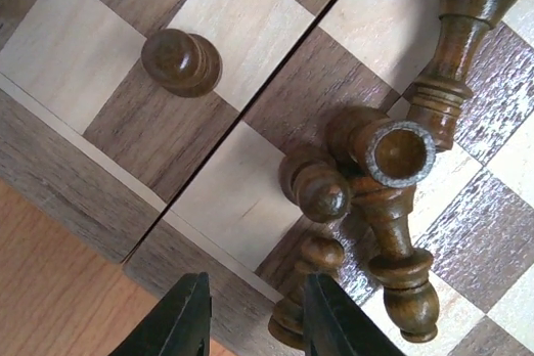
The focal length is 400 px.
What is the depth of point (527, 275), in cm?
11.0
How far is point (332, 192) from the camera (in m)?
0.08
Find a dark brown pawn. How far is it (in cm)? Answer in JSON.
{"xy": [182, 60], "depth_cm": 7.7}
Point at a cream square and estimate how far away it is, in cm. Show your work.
Pixel: (71, 50)
Edges: (25, 17), (116, 87)
Apparent size = sqrt((116 - 25)^2 + (87 - 17)^2) = 115 px
Physical size ≈ 2.9 cm
Depth = focal length * physical size / apparent size = 400 * 2.9 / 115 = 10.1 cm
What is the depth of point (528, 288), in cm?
11.1
